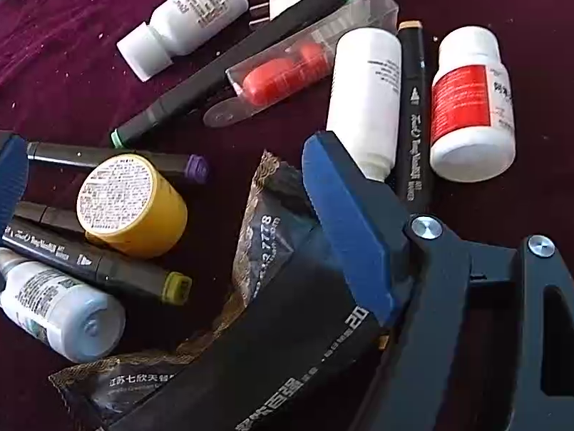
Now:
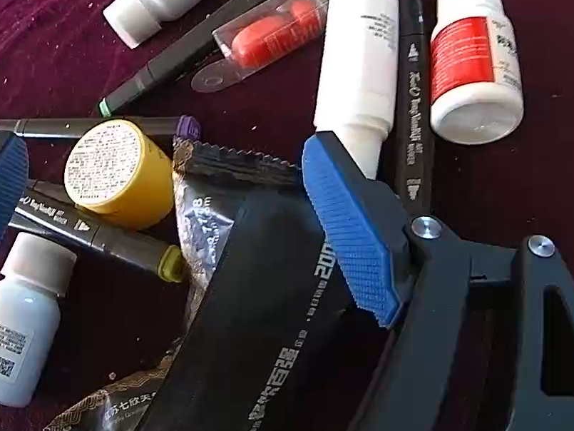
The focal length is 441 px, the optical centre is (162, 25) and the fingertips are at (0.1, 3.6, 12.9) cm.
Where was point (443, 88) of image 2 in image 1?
[443, 131]
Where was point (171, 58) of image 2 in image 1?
[183, 92]
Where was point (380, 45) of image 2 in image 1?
[385, 88]
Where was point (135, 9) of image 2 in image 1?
[147, 43]
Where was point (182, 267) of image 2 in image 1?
[188, 288]
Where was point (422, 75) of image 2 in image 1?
[423, 118]
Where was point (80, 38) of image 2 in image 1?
[90, 68]
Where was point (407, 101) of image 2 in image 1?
[408, 141]
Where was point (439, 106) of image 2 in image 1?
[438, 147]
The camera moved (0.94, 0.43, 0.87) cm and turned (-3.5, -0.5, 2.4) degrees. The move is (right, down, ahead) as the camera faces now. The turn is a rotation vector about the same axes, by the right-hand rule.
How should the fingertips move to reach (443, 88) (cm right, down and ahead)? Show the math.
In image 1: (443, 131)
Lens distortion: too large to triangulate
Depth by eye ≈ 12.0 cm
Right of the camera ≈ 9.1 cm
Down from the camera ≈ 2.0 cm
From the fingertips = (right, down, depth) − fingertips = (9.1, 2.0, 12.0) − (0.1, 3.6, 12.9) = (9.0, -1.6, -0.9) cm
Between the fingers? no
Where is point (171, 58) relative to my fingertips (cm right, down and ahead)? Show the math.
In image 1: (183, 92)
Lens distortion: small
Without the rotation = (183, 92) rotated by (3.5, 0.5, -2.4) degrees = (189, 64)
Parallax in x = 189 − 171 = 18 px
Pixels from centre = 189 − 162 = 27 px
Depth = (focal length × move right − pixels from centre × move ahead) / parallax = (441 × 0.94 − 27 × 0.87) / 18 = (414.54 − 23.49) / 18 = 391.05 / 18 = 21.7 cm
Right of the camera = (x − centre x) × depth / focal length = (171 − 162) × 21.7 / 441 = 0.4 cm
Down from the camera = (y − centre y) × depth / focal length = (58 − 25) × 21.7 / 441 = 1.6 cm
From the fingertips = (right, down, depth) − fingertips = (0.4, 1.6, 21.7) − (0.1, 3.6, 12.9) = (0.3, -2.0, 8.8) cm
Between the fingers? no
